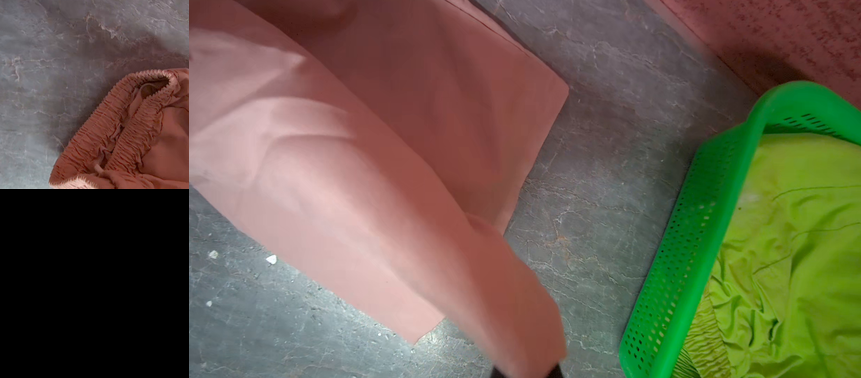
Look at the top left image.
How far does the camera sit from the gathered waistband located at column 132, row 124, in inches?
8.3 inches

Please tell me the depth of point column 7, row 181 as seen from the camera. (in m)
0.214 meters

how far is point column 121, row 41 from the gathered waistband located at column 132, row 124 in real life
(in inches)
3.7 inches

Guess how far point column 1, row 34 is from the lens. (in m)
0.208 meters

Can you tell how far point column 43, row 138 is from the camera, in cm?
21.7 centimeters

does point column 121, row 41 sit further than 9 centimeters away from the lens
yes

